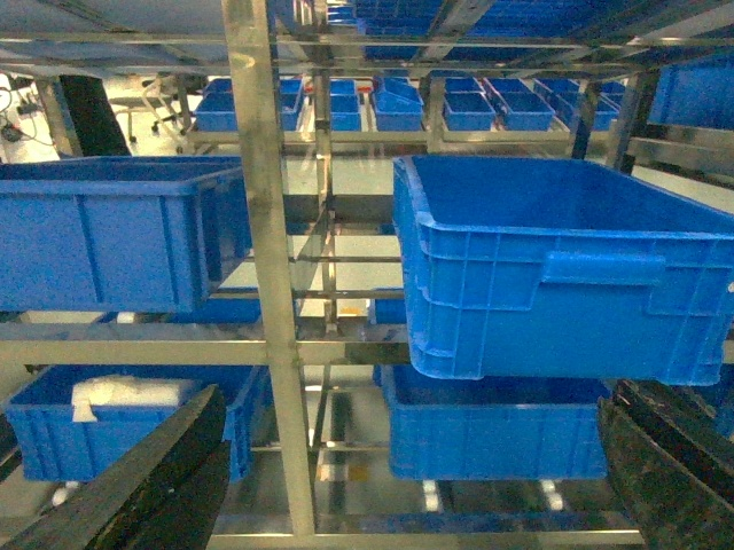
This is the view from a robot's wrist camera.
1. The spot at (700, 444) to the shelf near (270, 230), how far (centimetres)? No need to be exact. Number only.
46
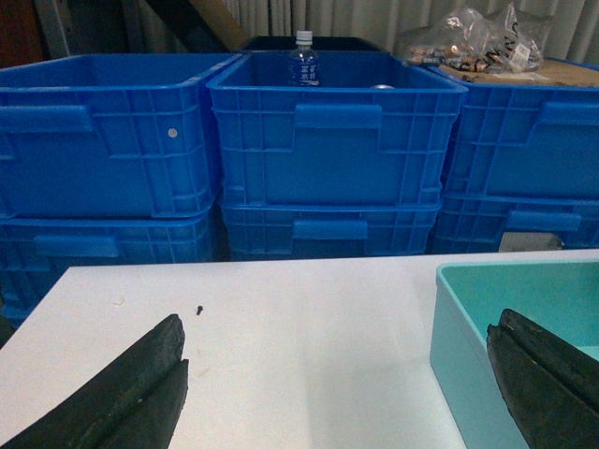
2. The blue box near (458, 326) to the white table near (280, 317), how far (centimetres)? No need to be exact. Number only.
20
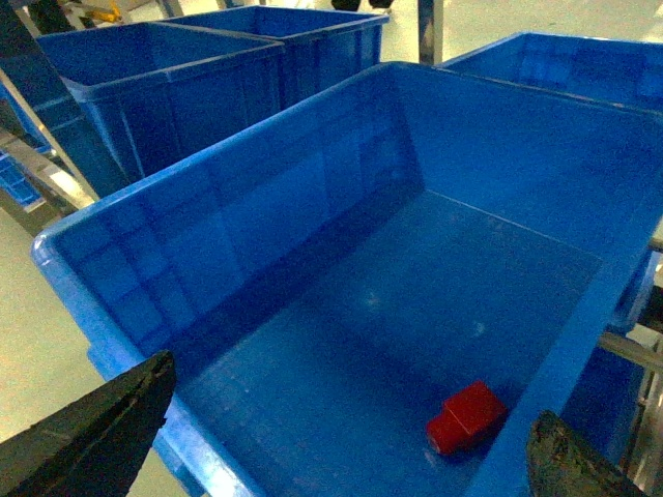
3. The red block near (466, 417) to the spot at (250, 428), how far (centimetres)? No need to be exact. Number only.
18
